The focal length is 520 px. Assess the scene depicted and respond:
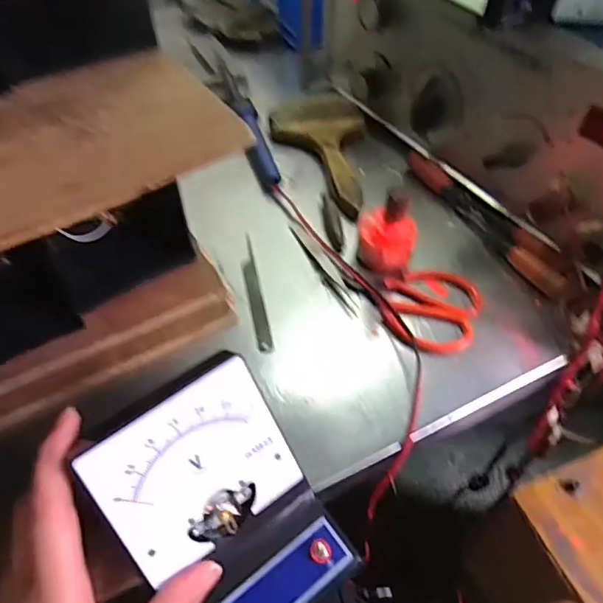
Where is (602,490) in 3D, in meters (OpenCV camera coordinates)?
(0.255, 0.160, 0.438)

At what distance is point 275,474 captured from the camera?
0.920ft

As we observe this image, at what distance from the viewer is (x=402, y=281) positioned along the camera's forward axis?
425 millimetres

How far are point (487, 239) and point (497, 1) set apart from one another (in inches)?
7.59

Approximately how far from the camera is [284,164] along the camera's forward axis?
534 millimetres

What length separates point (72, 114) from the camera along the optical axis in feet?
1.01

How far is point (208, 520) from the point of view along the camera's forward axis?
10.37 inches

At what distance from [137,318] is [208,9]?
0.54m

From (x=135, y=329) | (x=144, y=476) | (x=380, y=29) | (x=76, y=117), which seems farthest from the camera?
(x=380, y=29)

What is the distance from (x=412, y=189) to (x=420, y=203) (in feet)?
0.06

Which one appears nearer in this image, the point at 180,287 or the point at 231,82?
the point at 180,287

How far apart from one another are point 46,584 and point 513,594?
434 mm

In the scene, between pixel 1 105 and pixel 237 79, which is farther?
pixel 237 79

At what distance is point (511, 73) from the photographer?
1.348ft

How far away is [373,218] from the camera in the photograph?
430 millimetres

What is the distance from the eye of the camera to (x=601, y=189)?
391 millimetres

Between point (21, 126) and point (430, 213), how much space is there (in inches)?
14.55

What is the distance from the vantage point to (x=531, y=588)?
1.560 ft

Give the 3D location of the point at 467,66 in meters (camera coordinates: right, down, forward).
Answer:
(0.144, -0.203, 0.446)

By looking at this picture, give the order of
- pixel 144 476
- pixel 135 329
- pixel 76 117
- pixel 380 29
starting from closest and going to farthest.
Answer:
pixel 144 476
pixel 76 117
pixel 135 329
pixel 380 29

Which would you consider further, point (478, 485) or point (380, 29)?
point (478, 485)

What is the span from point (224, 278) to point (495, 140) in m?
0.26

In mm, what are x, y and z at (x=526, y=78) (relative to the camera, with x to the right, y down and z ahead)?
(172, -171, 395)
